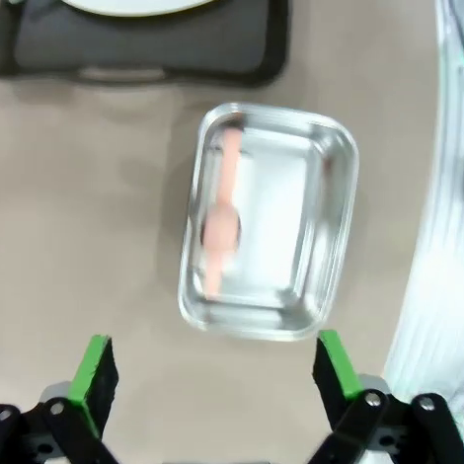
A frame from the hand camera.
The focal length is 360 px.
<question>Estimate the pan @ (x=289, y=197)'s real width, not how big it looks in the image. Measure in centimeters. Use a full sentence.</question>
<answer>The pan @ (x=289, y=197) is roughly 13.2 centimetres across.</answer>
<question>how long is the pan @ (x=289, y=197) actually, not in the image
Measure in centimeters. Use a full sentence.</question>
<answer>Measured along its longest side, the pan @ (x=289, y=197) is about 18.7 centimetres.</answer>
